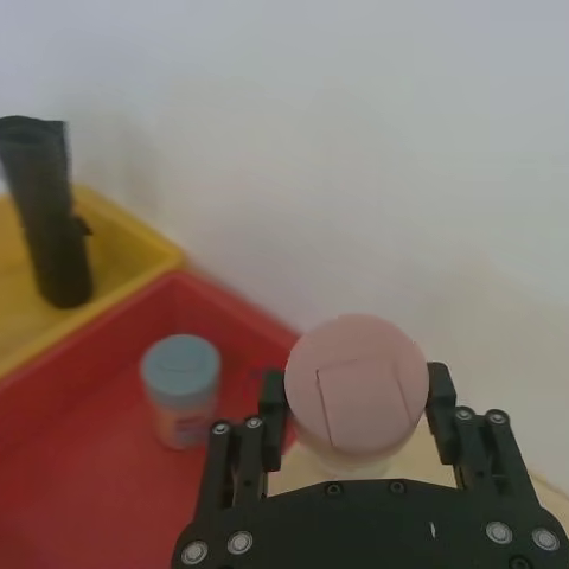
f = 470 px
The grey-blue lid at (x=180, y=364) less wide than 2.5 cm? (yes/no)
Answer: no
